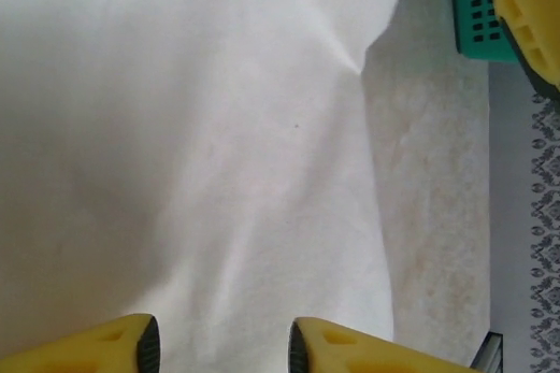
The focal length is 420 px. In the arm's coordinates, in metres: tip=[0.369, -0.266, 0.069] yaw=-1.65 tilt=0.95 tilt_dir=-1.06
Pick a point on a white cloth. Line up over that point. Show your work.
White cloth: at (126, 124)
Where the gripper would land: (94, 295)
Error right in the image ≈ 0.010 m
Error up in the image ≈ 0.053 m
Image right, in the arm's axes = (cos(yaw), sin(yaw)) = (cos(-1.65), sin(-1.65)) = (-0.079, -0.997)
Image up, in the arm's axes = (-sin(yaw), cos(yaw)) = (0.997, -0.079)
Move = error right · image right + error up · image up = 0.010 · (-0.079, -0.997) + 0.053 · (0.997, -0.079) = (0.052, -0.014) m
Goal = tip + move = (0.369, -0.266) + (0.052, -0.014) = (0.421, -0.280) m
Length of the move = √(0.052² + (-0.014)²) = 0.054 m
Lined up before the move (within 0.02 m)? 0.054 ≥ 0.02, so no
